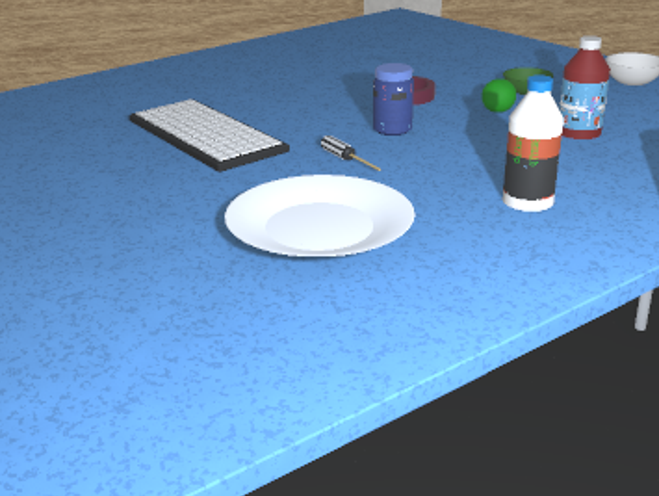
[request] Give me the depth of the bottle seen at (533, 149). (in feet) No need to be exact. Leave out the unit.
[reply] 4
[request] What's the depth to the plate seen at (320, 216)? (in feet) No need to be exact. Leave out the unit.
[reply] 4
[request] Quick one: depth of the bowl seen at (635, 75)? (in feet) No need to be exact. Leave out the unit.
[reply] 5
[request] Is the surface at (600, 84) more distant from the camera than 3 feet? Yes or no?
[reply] yes
[request] Estimate the distance from the camera to the surface at (528, 138). (in feet) No need to be exact. Leave out the unit.
[reply] 4
[request] distance from camera to the surface at (260, 156)? (in feet) No need to be exact. Leave out the unit.
[reply] 4
[request] The surface at (498, 322) is how far from the camera? (in feet) No need to be exact. Leave out the unit.
[reply] 3
